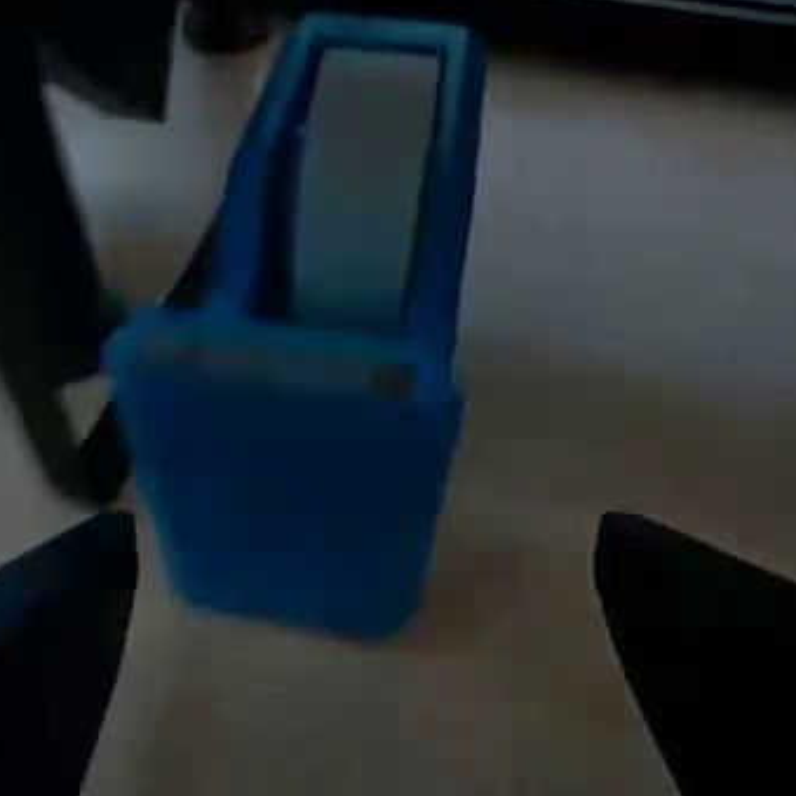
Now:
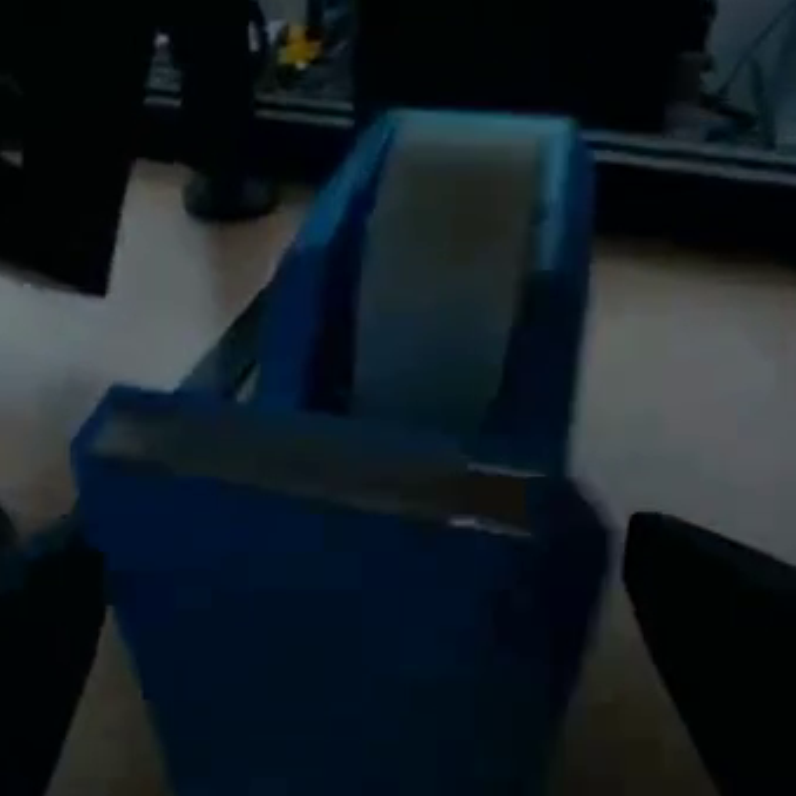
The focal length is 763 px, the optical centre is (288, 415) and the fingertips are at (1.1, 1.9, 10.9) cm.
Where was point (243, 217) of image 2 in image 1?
[237, 49]
